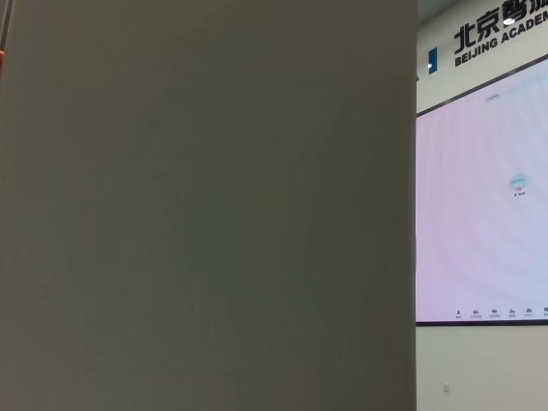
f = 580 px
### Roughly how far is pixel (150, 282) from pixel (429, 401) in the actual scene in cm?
594 centimeters

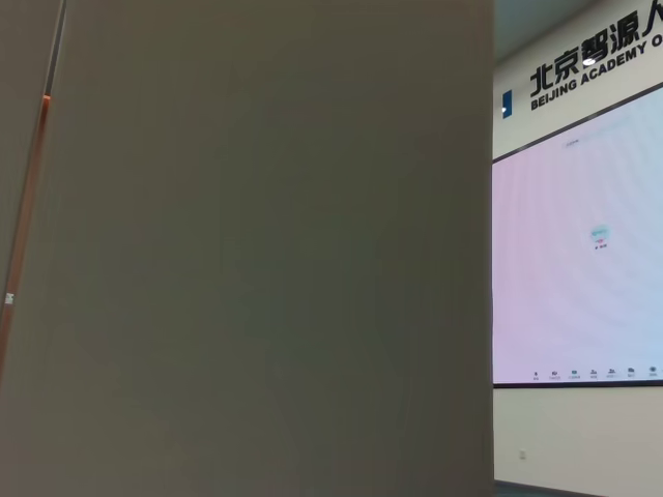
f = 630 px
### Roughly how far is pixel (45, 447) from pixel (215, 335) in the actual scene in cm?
13 centimeters

